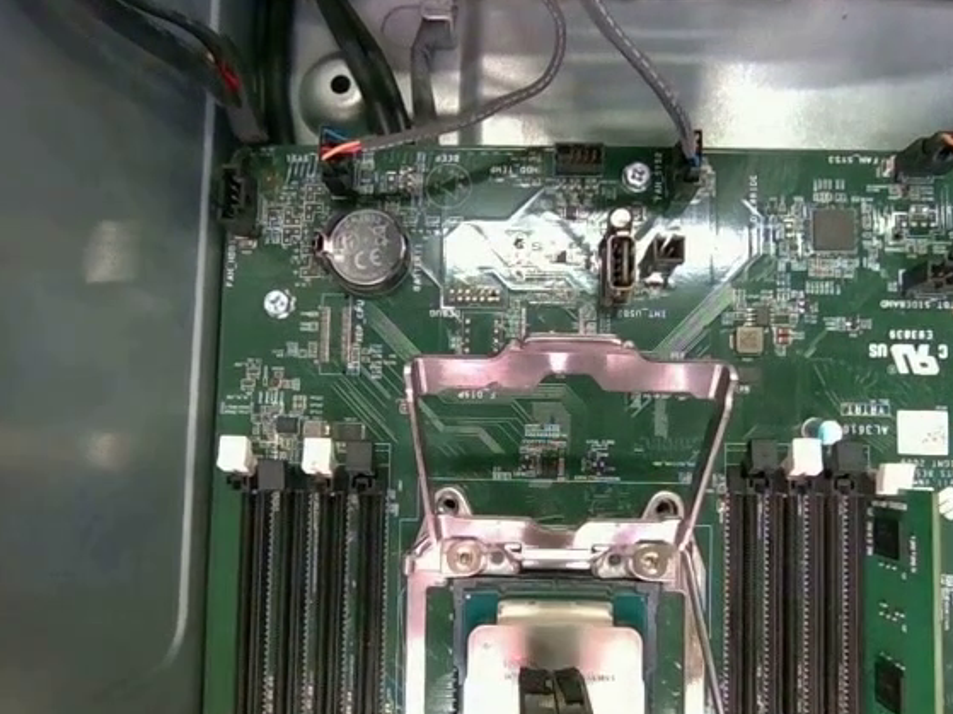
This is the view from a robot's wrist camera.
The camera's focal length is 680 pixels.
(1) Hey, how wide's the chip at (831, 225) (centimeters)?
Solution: 1.1 cm
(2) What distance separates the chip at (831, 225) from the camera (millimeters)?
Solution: 177 mm
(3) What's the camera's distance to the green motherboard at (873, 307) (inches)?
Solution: 6.9 in
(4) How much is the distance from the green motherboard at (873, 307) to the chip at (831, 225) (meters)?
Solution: 0.024 m
